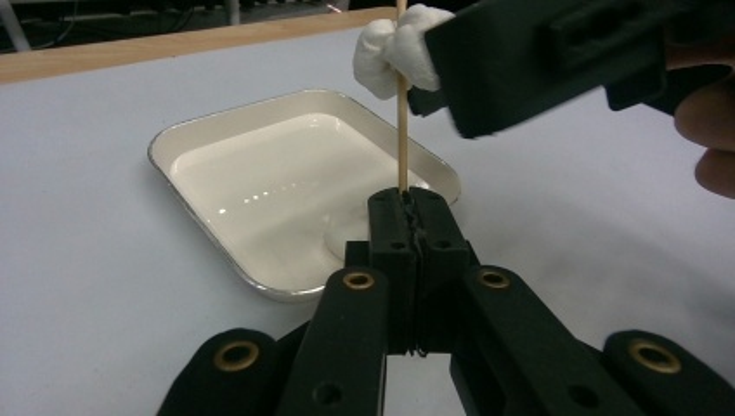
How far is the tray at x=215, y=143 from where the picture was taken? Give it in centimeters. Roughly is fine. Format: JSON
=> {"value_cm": 25}
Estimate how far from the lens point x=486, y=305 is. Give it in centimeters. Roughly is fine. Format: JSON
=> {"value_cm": 6}
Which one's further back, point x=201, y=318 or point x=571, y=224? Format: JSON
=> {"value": "point x=571, y=224"}
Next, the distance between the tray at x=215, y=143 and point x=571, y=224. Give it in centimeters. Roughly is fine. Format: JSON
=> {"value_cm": 25}
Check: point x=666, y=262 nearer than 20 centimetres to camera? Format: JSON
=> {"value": false}
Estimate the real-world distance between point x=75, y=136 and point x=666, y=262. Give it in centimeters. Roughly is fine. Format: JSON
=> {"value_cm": 39}
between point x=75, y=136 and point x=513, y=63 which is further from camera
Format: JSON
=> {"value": "point x=75, y=136"}
